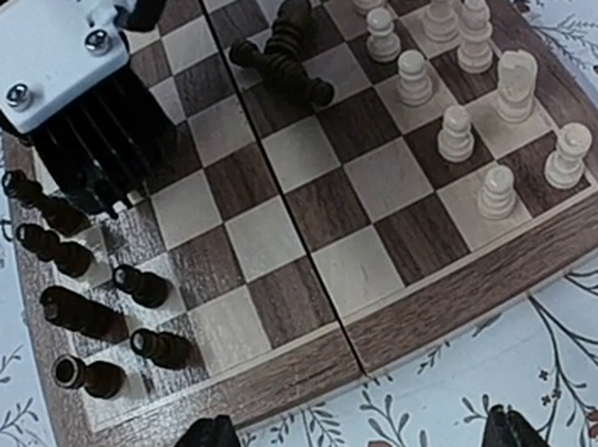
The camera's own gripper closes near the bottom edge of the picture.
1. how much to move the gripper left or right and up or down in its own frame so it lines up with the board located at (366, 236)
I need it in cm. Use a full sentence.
To line the gripper up with the board located at (366, 236) in its own frame, it should move 0.7 centimeters right and 4.6 centimeters down.
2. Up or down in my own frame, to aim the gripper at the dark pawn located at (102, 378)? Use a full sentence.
To aim directly at the dark pawn located at (102, 378), the end effector must shift, in its own frame, down.
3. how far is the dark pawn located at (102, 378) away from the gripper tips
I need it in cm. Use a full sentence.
The dark pawn located at (102, 378) sits 16.6 centimeters from the gripper's fingertips.
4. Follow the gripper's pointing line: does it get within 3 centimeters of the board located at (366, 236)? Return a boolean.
False
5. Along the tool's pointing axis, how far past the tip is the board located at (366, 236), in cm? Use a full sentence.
For the fingertips to be even with the board located at (366, 236), the arm must advance 13.5 centimeters.
